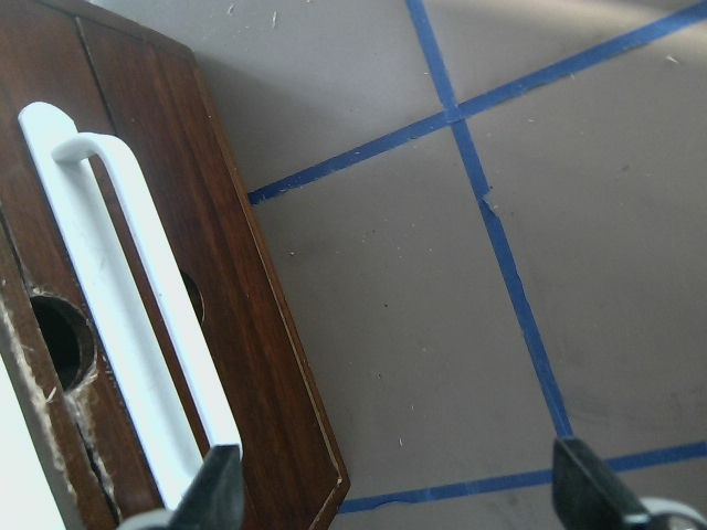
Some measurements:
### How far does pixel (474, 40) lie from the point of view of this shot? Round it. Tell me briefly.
About 12 in.

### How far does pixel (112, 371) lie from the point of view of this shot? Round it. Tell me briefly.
About 8 in.

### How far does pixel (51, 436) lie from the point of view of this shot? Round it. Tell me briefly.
About 7 in.

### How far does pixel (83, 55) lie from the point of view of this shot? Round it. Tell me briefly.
About 10 in.

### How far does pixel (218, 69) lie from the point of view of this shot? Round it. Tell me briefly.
About 15 in.

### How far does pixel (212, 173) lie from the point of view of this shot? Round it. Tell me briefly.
About 13 in.

